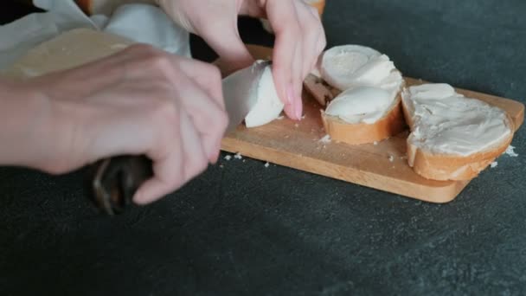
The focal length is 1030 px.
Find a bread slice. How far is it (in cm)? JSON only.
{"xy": [452, 132], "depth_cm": 85.6}
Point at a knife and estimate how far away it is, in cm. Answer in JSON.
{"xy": [139, 168], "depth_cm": 70.4}
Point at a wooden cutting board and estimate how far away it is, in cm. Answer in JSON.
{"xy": [349, 157], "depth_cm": 88.0}
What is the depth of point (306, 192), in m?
0.853
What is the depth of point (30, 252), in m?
0.800
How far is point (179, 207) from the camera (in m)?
0.838
